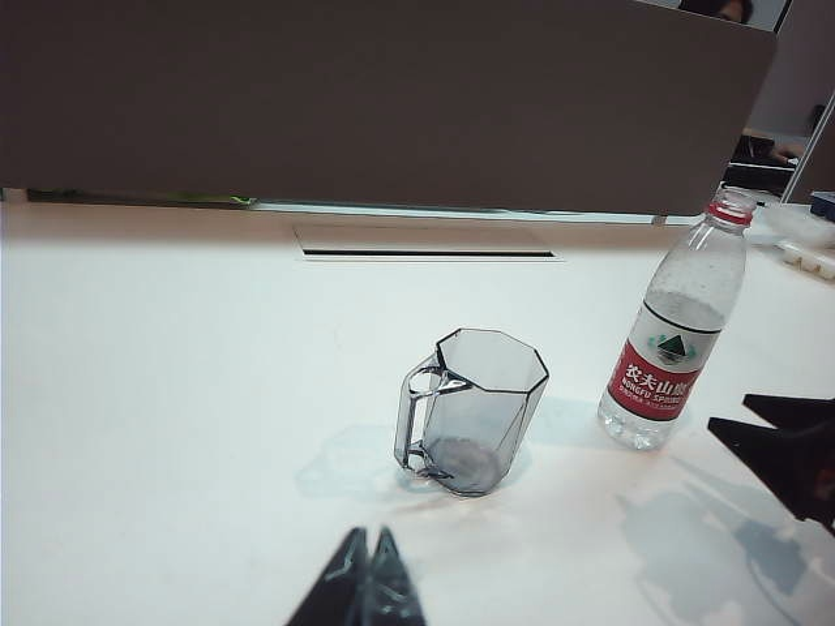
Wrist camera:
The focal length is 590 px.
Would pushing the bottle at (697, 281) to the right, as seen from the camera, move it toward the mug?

no

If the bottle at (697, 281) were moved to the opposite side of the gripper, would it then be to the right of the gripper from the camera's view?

no

